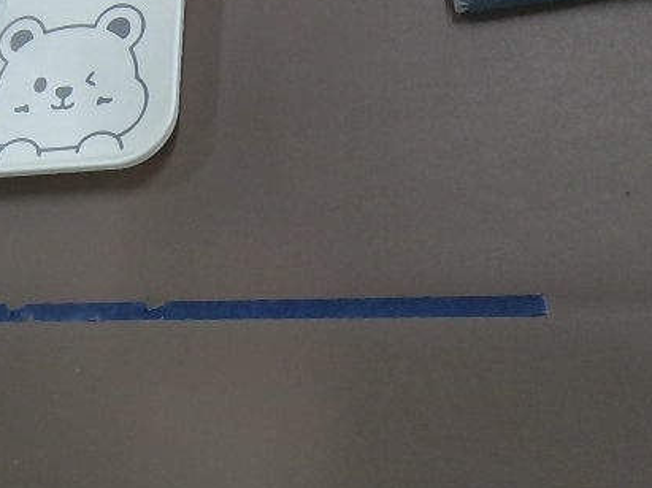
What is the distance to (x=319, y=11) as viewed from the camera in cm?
40.4

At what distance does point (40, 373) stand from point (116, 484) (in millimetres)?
73

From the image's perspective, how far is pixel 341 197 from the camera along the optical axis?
373 millimetres

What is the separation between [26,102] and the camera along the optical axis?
1.379ft

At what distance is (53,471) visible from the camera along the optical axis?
0.36 metres

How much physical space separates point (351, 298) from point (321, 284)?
0.66 inches

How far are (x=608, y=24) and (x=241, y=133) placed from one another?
191 mm

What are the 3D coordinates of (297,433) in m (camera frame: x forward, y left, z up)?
(0.345, 0.014, -0.090)

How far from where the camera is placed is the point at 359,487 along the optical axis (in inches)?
13.13

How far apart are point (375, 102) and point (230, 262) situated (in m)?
0.11

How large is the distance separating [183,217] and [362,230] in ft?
0.31

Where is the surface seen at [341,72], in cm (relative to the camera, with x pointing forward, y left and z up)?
(39.2, -0.8, 9.0)

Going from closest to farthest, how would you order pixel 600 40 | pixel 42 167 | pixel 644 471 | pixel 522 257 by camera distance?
pixel 644 471
pixel 522 257
pixel 600 40
pixel 42 167

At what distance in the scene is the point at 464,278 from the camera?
351 millimetres

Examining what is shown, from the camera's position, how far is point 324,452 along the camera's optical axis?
0.34m

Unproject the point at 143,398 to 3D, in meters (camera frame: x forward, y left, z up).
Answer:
(0.362, 0.092, -0.078)

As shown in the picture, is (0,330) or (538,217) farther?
(0,330)

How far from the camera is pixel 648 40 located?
367 mm

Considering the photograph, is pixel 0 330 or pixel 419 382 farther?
pixel 0 330

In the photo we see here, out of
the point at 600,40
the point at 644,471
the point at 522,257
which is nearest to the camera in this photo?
the point at 644,471

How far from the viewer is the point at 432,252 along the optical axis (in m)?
0.36

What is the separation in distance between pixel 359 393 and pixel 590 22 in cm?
21.6

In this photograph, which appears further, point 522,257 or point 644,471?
point 522,257
